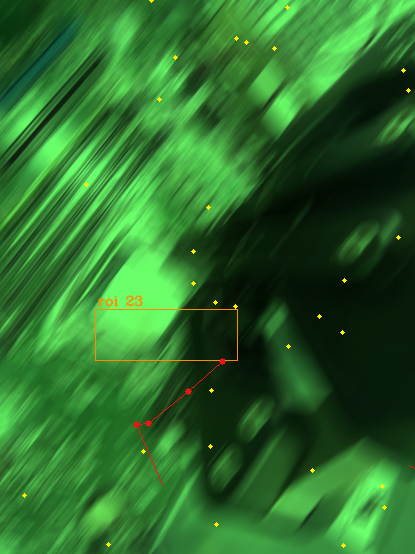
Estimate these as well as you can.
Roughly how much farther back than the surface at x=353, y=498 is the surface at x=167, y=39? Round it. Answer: The surface at x=167, y=39 is 7 cm farther back.
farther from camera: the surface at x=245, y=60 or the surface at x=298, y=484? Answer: The surface at x=245, y=60 is the more distant one.
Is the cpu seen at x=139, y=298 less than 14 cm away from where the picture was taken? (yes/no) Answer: No
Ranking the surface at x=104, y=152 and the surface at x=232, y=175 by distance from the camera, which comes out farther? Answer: the surface at x=232, y=175
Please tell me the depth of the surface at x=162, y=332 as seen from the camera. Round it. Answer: About 21 cm.
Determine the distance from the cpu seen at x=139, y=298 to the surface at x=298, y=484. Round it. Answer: About 15 cm apart.
